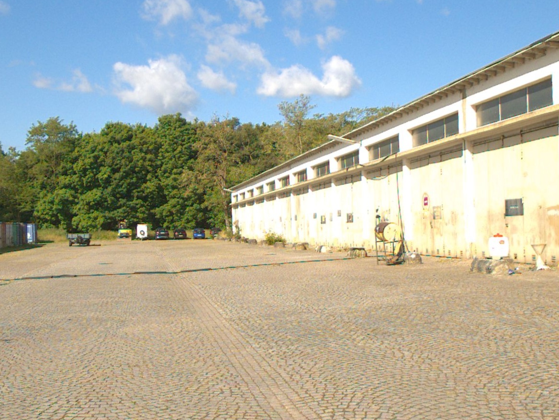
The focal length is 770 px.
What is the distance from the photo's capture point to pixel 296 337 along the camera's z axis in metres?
10.6

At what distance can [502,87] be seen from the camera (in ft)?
76.6

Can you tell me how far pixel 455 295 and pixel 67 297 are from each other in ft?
29.4

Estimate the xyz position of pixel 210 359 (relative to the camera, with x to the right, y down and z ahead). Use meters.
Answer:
(-0.82, 1.68, 9.05)

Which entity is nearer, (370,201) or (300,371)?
(300,371)

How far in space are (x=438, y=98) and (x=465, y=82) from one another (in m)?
2.58

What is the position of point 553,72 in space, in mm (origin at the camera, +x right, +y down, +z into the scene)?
(7096, -3389, 20686)

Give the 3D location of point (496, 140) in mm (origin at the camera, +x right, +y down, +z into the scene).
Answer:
(6628, -2012, 24235)

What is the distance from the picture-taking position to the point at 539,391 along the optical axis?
679cm

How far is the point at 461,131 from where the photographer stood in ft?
86.8

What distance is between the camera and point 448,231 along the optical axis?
2807 centimetres

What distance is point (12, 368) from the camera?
8.47 m

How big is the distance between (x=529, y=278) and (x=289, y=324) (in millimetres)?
8085

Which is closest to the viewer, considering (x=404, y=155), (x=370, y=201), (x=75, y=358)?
(x=75, y=358)

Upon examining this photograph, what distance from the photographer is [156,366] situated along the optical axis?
28.1ft

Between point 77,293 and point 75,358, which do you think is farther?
point 77,293

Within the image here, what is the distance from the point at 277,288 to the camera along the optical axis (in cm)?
1921

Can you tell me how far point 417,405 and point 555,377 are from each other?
161 centimetres

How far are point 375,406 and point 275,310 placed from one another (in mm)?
7714

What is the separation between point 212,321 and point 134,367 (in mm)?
4611

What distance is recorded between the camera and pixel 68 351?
9.64 m

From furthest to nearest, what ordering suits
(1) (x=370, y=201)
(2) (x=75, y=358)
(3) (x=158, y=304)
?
1. (1) (x=370, y=201)
2. (3) (x=158, y=304)
3. (2) (x=75, y=358)

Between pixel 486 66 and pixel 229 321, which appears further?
pixel 486 66
